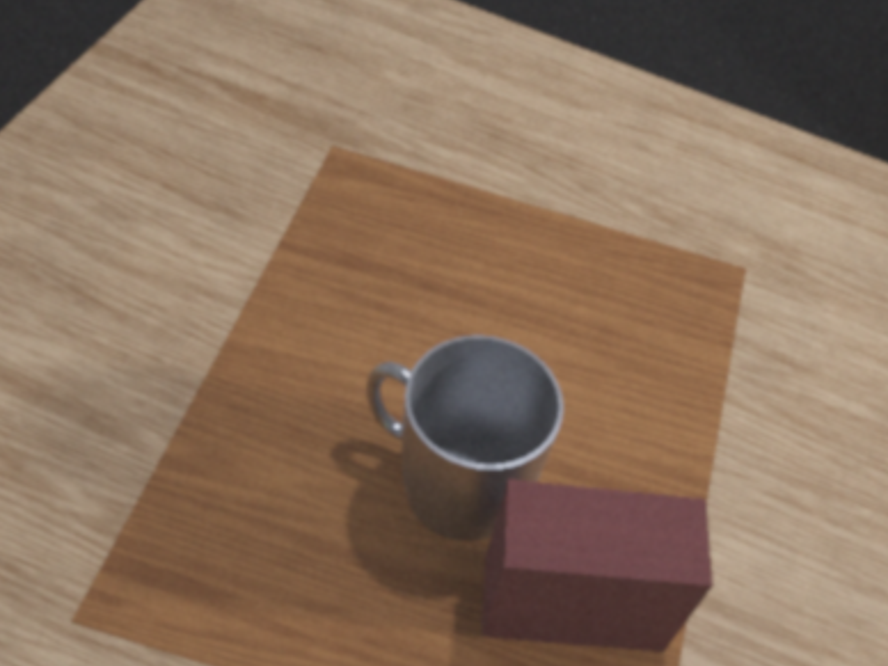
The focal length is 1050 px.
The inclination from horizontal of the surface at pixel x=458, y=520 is 85 degrees.
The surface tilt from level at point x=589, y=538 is 0 degrees.
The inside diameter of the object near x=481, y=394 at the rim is 0.089 m.
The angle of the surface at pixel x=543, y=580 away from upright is 2 degrees.
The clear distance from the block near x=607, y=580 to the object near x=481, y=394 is 0.005 m.
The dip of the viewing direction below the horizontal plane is 53 degrees.
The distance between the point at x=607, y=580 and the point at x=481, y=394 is 0.169 m.
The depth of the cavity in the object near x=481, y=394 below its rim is 0.105 m.
